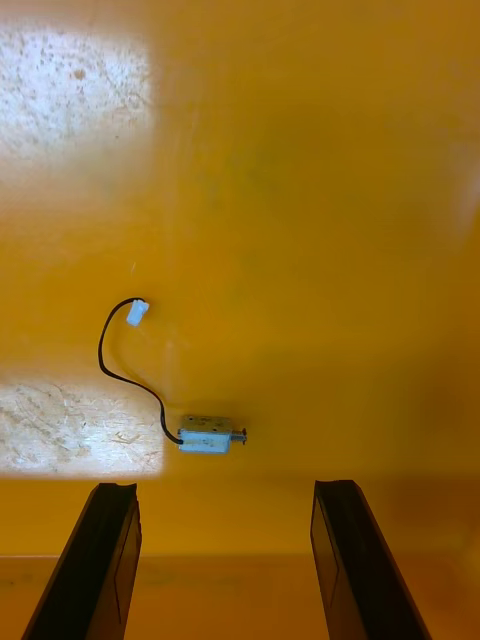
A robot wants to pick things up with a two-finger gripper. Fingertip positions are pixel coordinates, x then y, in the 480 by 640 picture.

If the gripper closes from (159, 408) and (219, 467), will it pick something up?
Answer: Yes

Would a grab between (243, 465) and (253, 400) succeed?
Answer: No

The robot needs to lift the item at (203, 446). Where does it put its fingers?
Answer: [[205, 464], [210, 398]]

